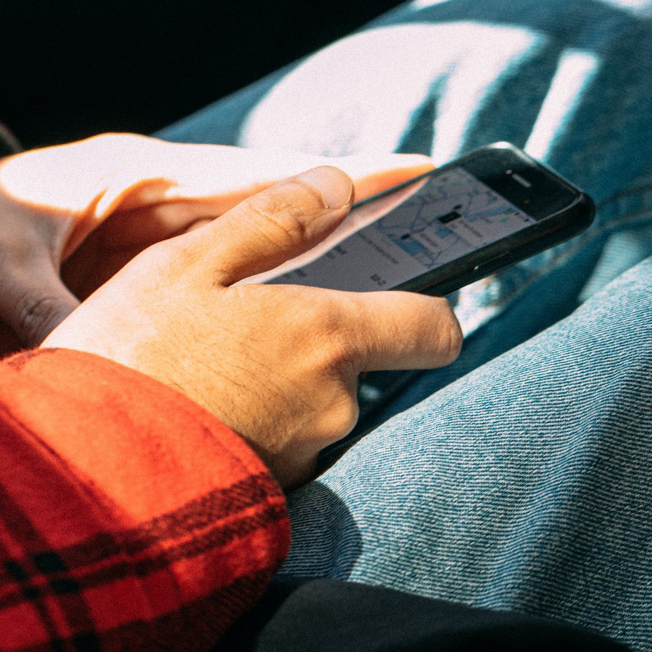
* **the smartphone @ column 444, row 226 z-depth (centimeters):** 25.7
